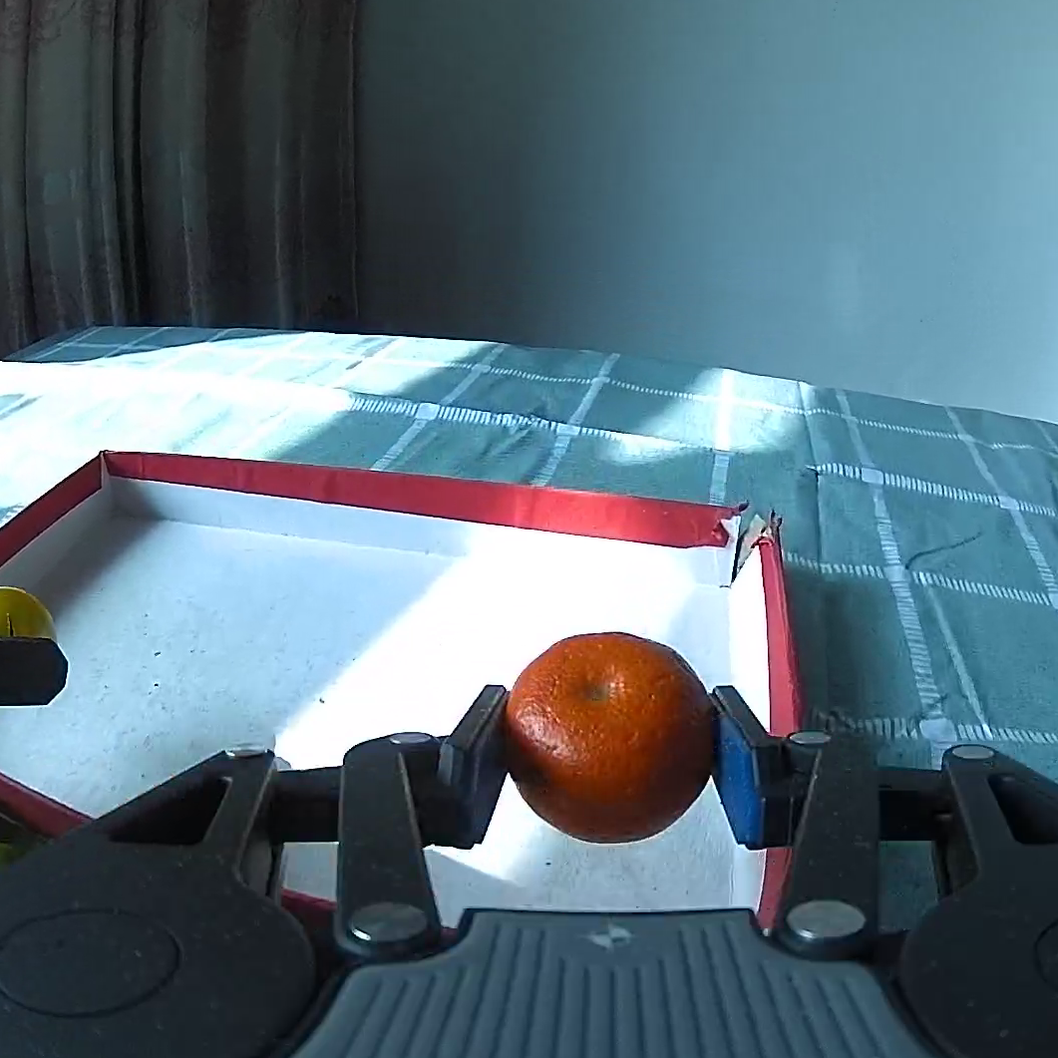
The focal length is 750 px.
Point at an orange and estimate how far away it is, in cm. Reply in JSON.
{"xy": [607, 716], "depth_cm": 11.9}
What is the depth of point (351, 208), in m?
1.199
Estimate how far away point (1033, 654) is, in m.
0.279
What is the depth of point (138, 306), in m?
0.893
